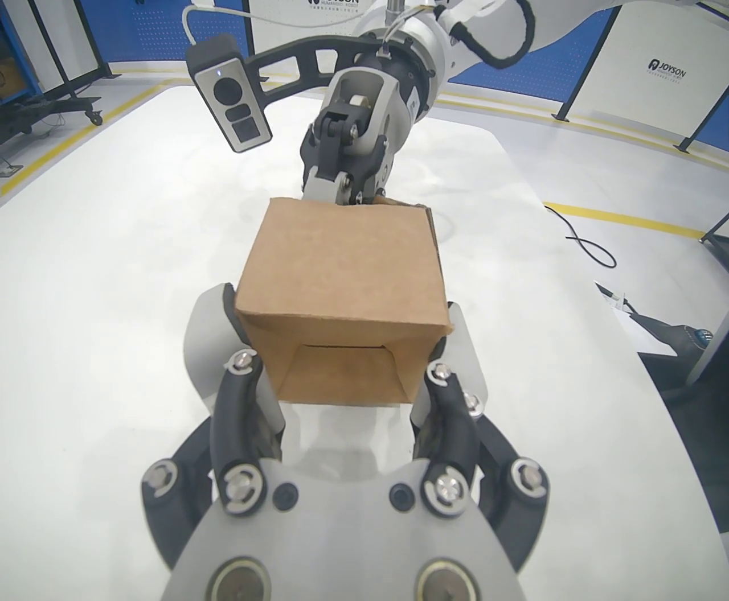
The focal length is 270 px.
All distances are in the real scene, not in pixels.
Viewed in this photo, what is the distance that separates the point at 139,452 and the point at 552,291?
0.328m

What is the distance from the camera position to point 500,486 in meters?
0.069

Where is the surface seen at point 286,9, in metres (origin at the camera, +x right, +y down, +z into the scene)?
(-0.501, -2.414, 2.045)

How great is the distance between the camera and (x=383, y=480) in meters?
0.060

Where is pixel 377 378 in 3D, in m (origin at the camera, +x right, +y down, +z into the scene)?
(0.015, 0.038, 0.141)

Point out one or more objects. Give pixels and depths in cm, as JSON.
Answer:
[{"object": "carton", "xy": [341, 261], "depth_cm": 11.0}]

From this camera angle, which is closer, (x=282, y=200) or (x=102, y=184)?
(x=282, y=200)

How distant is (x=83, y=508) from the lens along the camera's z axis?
0.115 m

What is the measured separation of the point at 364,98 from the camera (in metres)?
0.154

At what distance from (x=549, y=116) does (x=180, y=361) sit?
3.700 metres

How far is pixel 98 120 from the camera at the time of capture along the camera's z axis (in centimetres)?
171.1

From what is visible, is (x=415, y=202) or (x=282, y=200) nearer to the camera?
(x=282, y=200)

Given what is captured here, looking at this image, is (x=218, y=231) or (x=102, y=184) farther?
(x=102, y=184)

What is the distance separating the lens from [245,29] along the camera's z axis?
7.081ft

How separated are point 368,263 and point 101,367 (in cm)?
17.5

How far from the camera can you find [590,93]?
2.350m

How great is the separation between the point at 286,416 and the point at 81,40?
12.886 feet

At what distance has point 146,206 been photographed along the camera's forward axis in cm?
25.5
